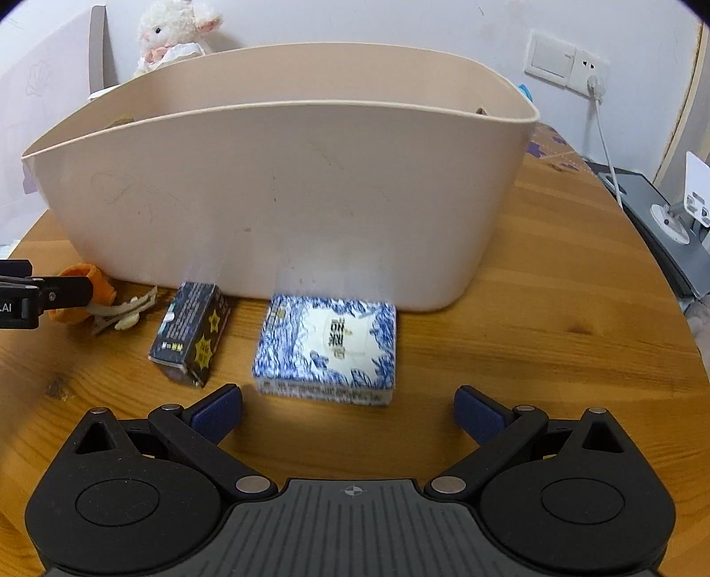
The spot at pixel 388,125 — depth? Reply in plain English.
The image puts the spot at pixel 388,125 at a depth of 8.8 cm.
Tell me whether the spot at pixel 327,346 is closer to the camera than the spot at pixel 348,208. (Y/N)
N.
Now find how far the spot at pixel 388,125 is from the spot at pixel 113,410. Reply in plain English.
Measured in 3D, the distance from the spot at pixel 113,410 to the spot at pixel 388,125 is 18.6 cm.
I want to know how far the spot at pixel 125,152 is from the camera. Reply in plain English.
Along the camera's viewing axis, the spot at pixel 125,152 is 9.6 cm out.
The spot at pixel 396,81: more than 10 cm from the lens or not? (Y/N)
Y.
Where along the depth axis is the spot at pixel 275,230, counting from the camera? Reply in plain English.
The spot at pixel 275,230 lies at roughly 13.0 cm from the camera.
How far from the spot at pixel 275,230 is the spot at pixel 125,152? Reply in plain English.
The vector from the spot at pixel 125,152 to the spot at pixel 275,230 has a length of 7.3 cm.
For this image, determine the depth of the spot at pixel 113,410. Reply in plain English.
From the viewpoint of this photo, the spot at pixel 113,410 is 14.1 cm away.
